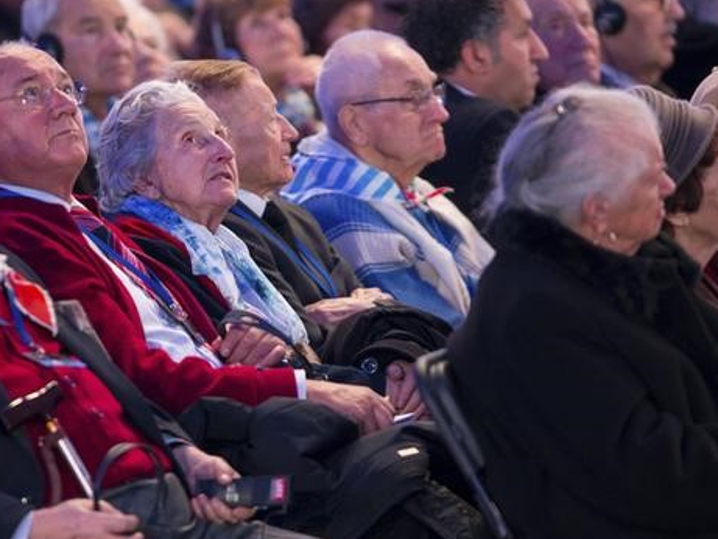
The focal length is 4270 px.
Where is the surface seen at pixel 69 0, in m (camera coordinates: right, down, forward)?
(-0.98, -0.91, 14.38)

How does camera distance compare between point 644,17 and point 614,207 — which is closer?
point 614,207

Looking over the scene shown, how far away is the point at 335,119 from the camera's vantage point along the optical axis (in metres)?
12.4

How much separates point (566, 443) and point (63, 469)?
1.10m

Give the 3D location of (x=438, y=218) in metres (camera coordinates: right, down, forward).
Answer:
(0.23, -0.15, 12.25)

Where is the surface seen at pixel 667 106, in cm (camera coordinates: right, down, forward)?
(64, -34, 890)

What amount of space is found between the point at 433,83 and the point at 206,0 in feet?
10.8

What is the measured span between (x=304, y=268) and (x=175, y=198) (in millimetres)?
912

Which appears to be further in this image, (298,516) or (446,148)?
(446,148)

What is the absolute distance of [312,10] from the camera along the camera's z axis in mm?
16749

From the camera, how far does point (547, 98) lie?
8.47 meters

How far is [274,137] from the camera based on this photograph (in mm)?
11490

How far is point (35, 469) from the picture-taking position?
27.0ft

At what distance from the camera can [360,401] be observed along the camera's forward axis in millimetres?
9565

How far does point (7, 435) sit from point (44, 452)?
4.8 inches

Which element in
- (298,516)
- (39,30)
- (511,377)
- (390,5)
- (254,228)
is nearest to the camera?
(511,377)

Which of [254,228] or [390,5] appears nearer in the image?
[254,228]

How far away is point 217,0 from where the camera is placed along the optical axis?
51.3 ft

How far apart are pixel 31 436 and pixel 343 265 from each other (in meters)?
3.49

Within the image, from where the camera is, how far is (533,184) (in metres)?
8.18

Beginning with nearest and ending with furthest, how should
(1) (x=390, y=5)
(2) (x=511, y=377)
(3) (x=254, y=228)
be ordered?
(2) (x=511, y=377), (3) (x=254, y=228), (1) (x=390, y=5)

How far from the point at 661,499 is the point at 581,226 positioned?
0.68 m

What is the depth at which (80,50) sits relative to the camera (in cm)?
1431
